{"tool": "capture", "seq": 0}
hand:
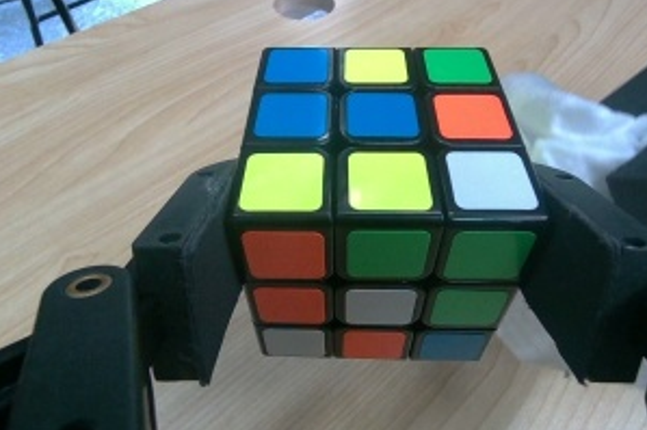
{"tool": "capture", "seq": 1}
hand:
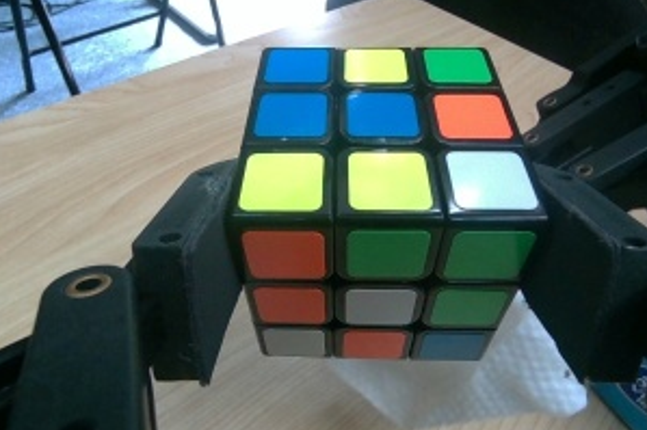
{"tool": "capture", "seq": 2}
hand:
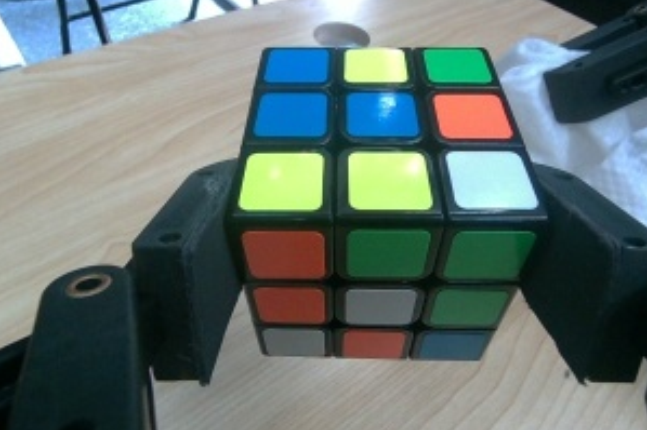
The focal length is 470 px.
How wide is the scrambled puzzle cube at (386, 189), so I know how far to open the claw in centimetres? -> 4.9 centimeters
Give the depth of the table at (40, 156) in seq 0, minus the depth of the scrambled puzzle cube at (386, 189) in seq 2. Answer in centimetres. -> 19.0 centimeters
